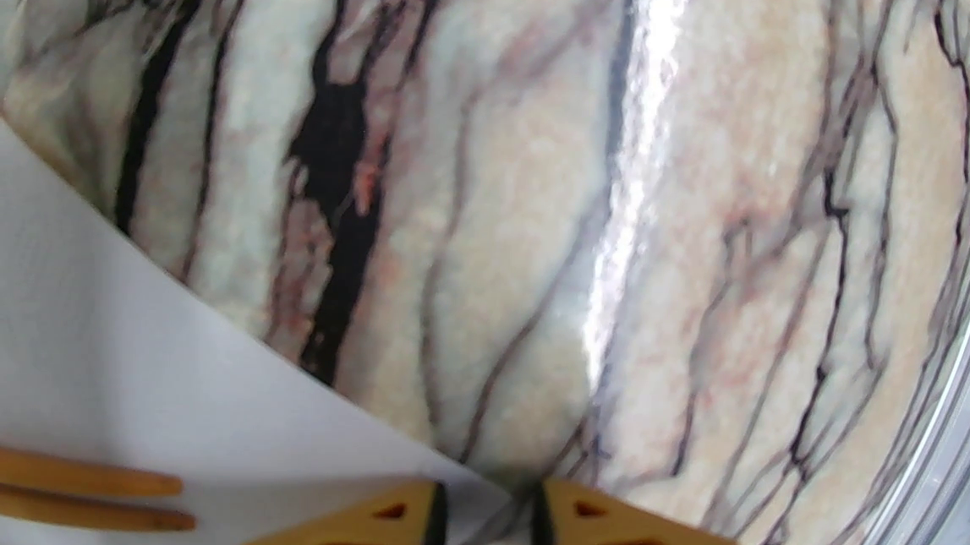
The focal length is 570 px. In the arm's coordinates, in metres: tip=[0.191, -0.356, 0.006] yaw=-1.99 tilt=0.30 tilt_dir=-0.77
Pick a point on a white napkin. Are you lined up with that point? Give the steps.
White napkin: pixel (118, 369)
Where the gripper would land: (461, 481)
Offset right in the image ≈ -0.059 m
Offset up in the image ≈ 0.023 m
Image right, in the arm's axes = (cos(yaw), sin(yaw)) = (cos(-1.99), sin(-1.99)) = (-0.407, -0.913)
Image up, in the arm's axes = (-sin(yaw), cos(yaw)) = (0.913, -0.407)
Move = offset right × image right + offset up × image up = -0.059 × (-0.407, -0.913) + 0.023 × (0.913, -0.407) = (0.045, 0.045) m
Target = tip + move = (0.191, -0.356) + (0.045, 0.045) = (0.236, -0.311) m
Length of the move = √(0.045² + 0.045²) = 0.064 m
Lined up (within 0.02 m)? 0.064 ≥ 0.02, so no
